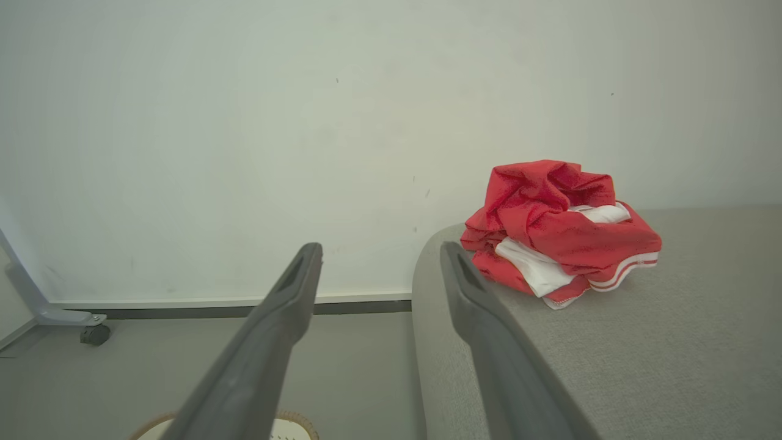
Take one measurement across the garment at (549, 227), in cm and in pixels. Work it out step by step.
True span ~ 17.6 cm
Opposite edges: (485, 199), (639, 266)
Apparent span = sqrt((639 - 485)**2 + (266 - 199)**2) = 168 px
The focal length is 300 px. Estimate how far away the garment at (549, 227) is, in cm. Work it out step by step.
Depth = focal length * true span / apparent span = 300 * 17.6 / 168 = 31.4 cm
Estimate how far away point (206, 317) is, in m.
0.840
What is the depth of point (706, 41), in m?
0.531
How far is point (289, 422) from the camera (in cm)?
44.8
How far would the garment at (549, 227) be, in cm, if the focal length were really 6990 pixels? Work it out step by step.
Depth = focal length * true span / apparent span = 6990 * 17.6 / 168 = 732.3 cm
